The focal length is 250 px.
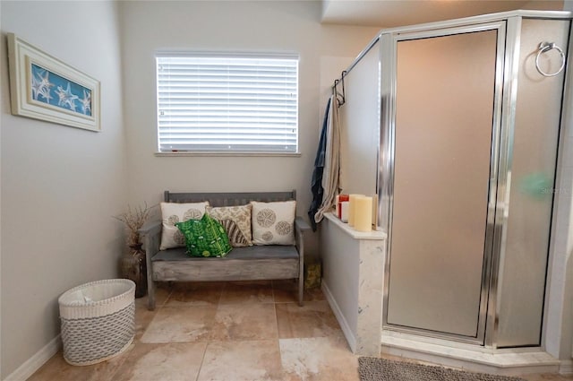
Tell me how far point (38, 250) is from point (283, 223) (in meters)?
1.63

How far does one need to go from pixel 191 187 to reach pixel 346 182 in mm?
1489

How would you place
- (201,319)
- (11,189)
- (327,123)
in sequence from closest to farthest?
(11,189) < (201,319) < (327,123)

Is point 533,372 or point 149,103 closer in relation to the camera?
point 533,372

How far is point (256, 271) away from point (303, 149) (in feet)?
4.08

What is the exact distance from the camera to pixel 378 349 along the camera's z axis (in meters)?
1.49

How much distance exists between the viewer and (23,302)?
1342mm

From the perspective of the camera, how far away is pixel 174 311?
198 cm

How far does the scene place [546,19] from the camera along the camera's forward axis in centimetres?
132

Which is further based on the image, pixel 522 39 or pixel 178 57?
pixel 178 57

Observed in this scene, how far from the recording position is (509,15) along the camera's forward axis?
130 cm

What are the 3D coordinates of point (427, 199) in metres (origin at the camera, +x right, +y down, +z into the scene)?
(0.84, 0.05, 1.48)

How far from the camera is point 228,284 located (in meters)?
2.43

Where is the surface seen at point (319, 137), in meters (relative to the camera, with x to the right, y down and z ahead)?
(0.33, -0.53, 2.49)

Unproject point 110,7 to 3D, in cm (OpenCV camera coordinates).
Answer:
(-152, -158, 215)

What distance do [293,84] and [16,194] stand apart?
7.10 ft

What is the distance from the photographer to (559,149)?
1.38 metres

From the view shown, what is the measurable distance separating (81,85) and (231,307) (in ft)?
6.56

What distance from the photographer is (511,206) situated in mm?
1396

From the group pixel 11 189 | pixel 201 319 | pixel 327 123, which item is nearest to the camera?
pixel 11 189

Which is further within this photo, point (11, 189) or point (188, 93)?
point (188, 93)

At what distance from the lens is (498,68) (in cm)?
134

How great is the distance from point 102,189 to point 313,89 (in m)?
2.07
